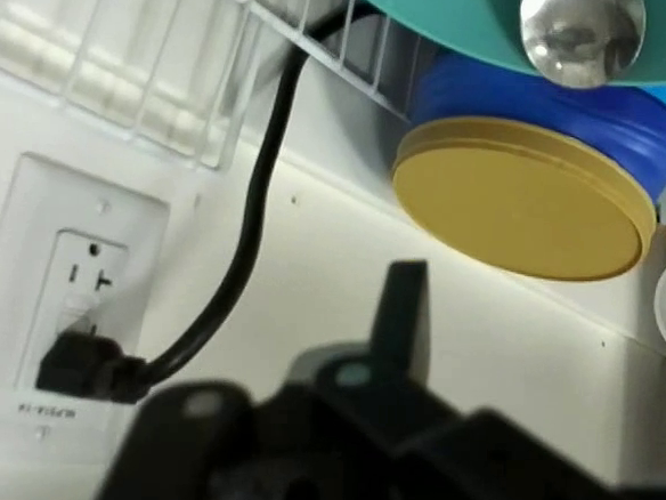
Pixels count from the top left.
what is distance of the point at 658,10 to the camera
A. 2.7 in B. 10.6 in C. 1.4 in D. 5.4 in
B. 10.6 in
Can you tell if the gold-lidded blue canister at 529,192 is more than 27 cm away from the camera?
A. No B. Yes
B. Yes
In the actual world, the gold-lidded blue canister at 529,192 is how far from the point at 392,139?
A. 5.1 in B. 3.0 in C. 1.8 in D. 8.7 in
A. 5.1 in
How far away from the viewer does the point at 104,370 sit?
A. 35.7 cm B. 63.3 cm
A. 35.7 cm
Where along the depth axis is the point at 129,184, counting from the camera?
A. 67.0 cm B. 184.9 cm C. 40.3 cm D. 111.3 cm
C. 40.3 cm
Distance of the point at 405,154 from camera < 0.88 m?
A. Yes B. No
A. Yes
